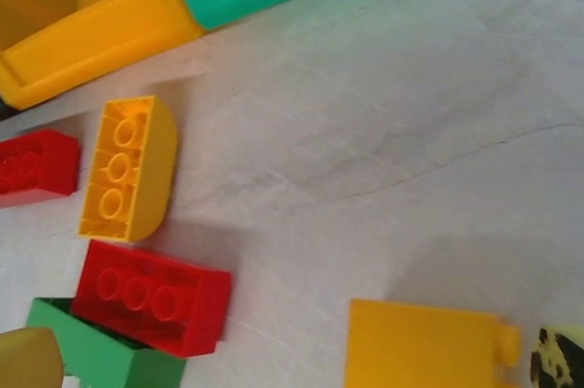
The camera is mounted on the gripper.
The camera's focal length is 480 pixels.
(1) If you subtract the horizontal image position of the red block located at 166,303 from that of the yellow lego located at 426,366, measured from the left edge, is the result positive?
Solution: yes
(2) If the yellow lego located at 426,366 were pushed toward the right edge of the photo, would it get horizontally farther from the red block located at 166,303?
Solution: yes
(3) Under the rule 'ignore the red block located at 166,303 unless it is the farther of it and the yellow lego located at 426,366 from the lens', is the red block located at 166,303 ignored?
Solution: no
